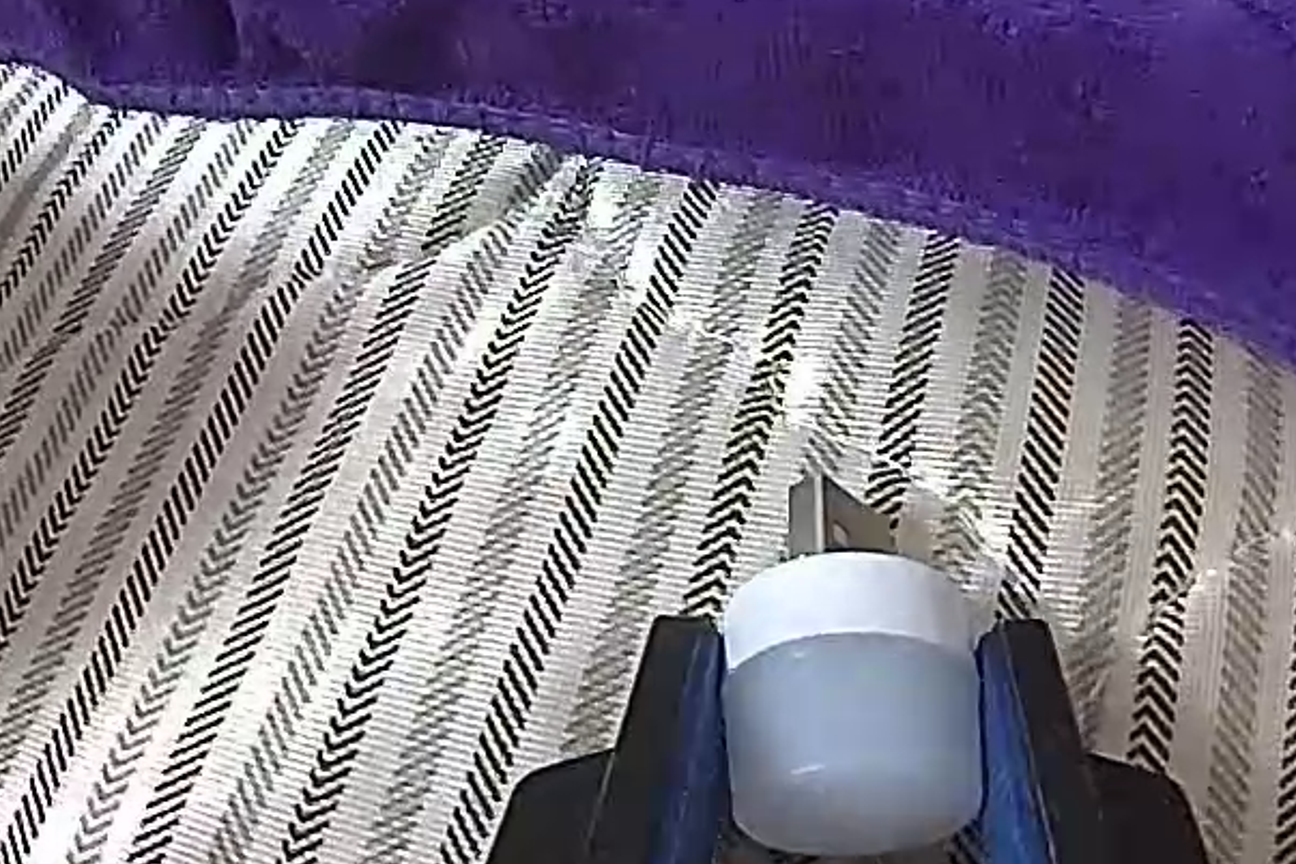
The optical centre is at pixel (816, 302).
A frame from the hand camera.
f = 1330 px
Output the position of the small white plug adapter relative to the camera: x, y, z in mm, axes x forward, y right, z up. (108, 0, -33)
